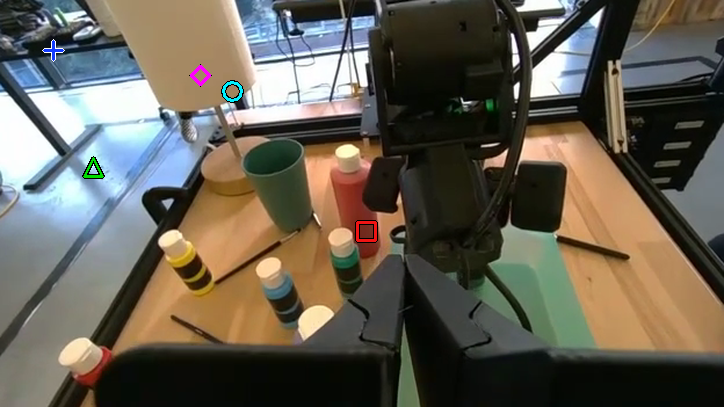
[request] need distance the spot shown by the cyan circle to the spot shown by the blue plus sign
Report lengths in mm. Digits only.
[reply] 1824
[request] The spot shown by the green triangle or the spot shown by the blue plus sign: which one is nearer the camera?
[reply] spot shown by the blue plus sign
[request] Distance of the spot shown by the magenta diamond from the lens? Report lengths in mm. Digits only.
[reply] 521
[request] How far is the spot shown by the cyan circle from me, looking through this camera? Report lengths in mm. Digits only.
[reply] 555
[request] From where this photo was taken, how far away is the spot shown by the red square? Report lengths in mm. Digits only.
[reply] 485
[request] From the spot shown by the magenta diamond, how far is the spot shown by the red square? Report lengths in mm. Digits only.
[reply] 315
